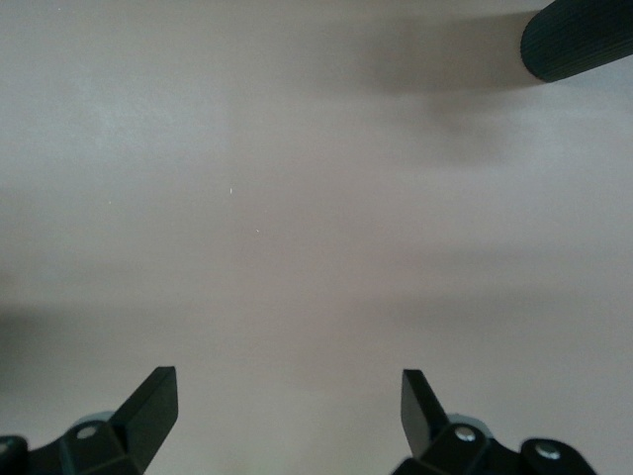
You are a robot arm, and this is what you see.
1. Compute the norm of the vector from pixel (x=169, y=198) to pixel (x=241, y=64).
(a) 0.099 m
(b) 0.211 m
b
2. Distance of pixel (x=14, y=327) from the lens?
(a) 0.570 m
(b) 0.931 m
a
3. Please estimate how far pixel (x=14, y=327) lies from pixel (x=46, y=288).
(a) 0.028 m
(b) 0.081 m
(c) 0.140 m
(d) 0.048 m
b
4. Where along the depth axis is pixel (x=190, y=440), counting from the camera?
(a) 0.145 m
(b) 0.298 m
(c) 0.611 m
c
